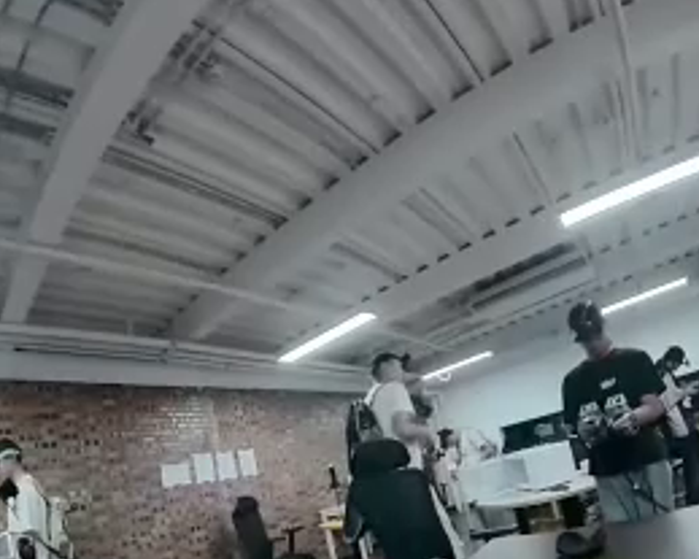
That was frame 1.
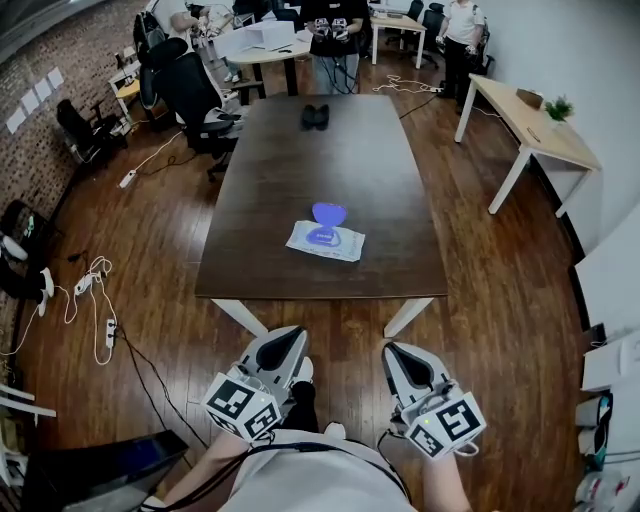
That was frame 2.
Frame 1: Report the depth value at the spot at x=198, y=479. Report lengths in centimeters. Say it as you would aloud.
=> three hundred sixty-one centimetres
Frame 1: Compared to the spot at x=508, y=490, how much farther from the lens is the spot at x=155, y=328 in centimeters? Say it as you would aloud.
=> one hundred seventy-one centimetres
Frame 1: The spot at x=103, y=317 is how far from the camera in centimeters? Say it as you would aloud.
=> three hundred fifty-nine centimetres
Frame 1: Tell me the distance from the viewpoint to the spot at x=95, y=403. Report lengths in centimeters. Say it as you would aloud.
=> three hundred twenty-five centimetres
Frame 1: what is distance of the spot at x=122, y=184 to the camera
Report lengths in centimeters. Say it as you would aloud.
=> two hundred forty centimetres
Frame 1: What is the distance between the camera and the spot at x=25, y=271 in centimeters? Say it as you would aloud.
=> two hundred twenty-one centimetres
